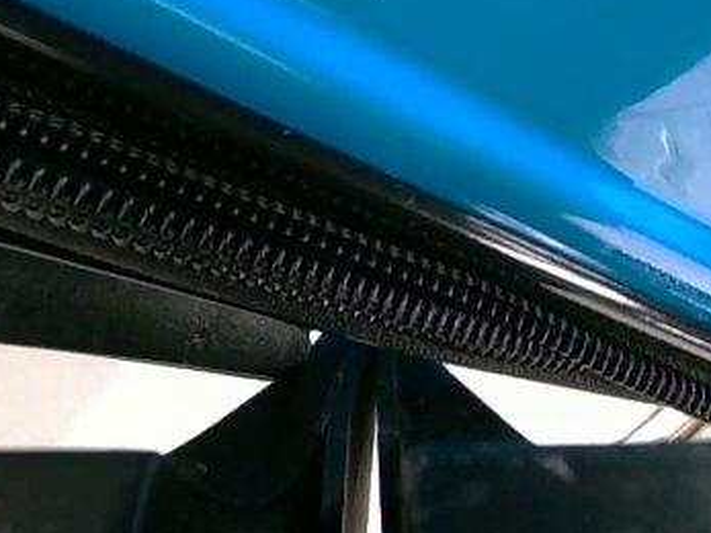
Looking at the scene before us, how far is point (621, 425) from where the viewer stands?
0.25 m

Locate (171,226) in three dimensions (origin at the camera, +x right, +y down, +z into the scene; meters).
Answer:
(-0.023, -0.005, 0.101)

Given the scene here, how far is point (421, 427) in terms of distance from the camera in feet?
0.28

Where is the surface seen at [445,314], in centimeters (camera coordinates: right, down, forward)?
(1.3, 0.7, 11.5)

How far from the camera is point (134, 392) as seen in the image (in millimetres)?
181

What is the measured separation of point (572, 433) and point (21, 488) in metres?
0.22

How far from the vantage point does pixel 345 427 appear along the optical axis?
9.5cm

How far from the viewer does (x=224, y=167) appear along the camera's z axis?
4.05 inches

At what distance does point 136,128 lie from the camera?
0.326ft

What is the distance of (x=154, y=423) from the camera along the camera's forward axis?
18.3cm

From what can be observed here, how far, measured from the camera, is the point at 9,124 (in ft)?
0.31

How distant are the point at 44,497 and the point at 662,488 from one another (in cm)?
2.5

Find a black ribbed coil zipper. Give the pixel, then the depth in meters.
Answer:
[156,226], 0.101 meters
